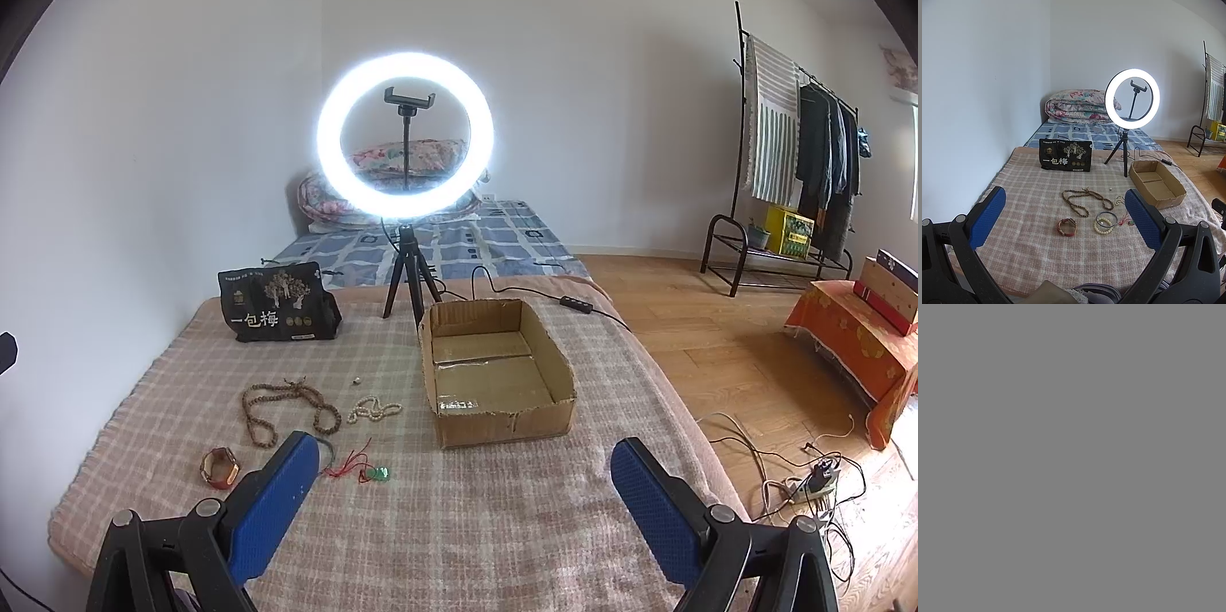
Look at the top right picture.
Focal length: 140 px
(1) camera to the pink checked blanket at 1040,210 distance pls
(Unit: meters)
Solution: around 0.444 meters
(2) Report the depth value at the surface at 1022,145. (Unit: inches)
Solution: around 36.6 inches
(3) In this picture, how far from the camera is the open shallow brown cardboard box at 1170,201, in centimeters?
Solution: around 39.8 centimeters
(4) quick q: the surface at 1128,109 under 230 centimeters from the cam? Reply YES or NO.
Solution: YES
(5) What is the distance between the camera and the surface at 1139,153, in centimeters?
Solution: around 83.6 centimeters
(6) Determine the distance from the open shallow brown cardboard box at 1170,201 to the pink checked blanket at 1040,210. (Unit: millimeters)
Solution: around 452 millimeters
